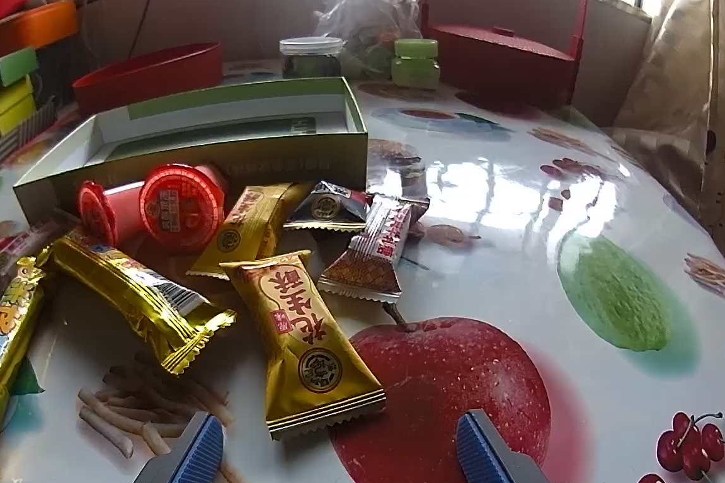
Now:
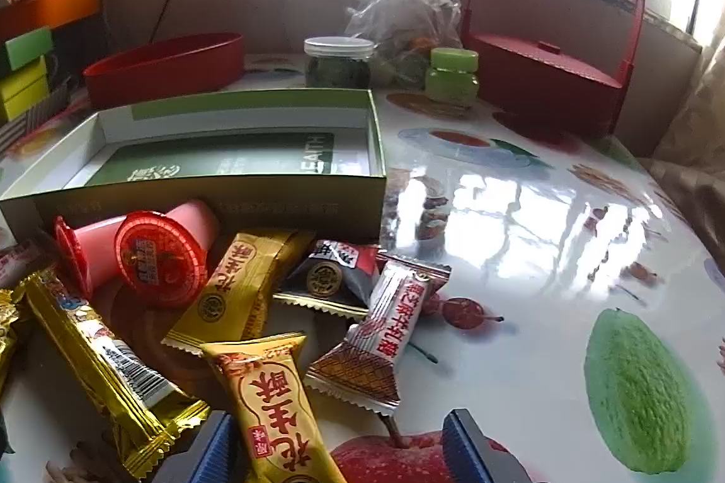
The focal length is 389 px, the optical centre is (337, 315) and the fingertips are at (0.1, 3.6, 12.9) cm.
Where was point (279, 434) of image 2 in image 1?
[296, 315]
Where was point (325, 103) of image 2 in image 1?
[304, 91]
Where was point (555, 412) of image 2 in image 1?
[538, 302]
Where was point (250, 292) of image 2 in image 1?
[260, 224]
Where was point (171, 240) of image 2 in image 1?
[192, 186]
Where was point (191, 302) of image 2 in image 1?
[209, 241]
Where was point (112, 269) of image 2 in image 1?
[135, 225]
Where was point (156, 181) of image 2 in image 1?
[169, 151]
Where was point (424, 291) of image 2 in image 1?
[410, 212]
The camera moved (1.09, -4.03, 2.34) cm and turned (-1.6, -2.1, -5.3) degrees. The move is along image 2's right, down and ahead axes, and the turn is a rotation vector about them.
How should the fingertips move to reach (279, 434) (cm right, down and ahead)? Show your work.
Match in image 1: (296, 315)
Lens distortion: small
With the camera's turn undone = (296, 315) rotated by (1.6, 2.1, 5.3) degrees = (311, 301)
Parallax in y = 301 − 434 = -133 px
Pixels from centre = 301 − 315 = -14 px
Depth = (focal length × move down − pixels from centre × move ahead) ÷ parallax = (389 × (-4.03) − (-14) × 2.34) ÷ (-133) = (-1567.67 − (-32.76)) ÷ (-133) = -1534.91 ÷ (-133) = 11.5 cm
Right of the camera ≈ -1.8 cm
Down from the camera ≈ 3.7 cm
Offset = (right, down, depth) − fingertips = (-1.8, 3.7, 11.5) − (0.1, 3.6, 12.9) = (-1.9, 0.1, -1.4) cm
Between the fingers? yes
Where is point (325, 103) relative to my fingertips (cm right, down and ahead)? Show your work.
Match in image 1: (304, 91)
Lens distortion: too large to triangulate
Estimated depth ≈ 27.4 cm
Right of the camera ≈ -0.9 cm
Down from the camera ≈ -16.7 cm
Offset = (right, down, depth) − fingertips = (-0.9, -16.7, 27.4) − (0.1, 3.6, 12.9) = (-1.0, -20.3, 14.5) cm
Between the fingers? no
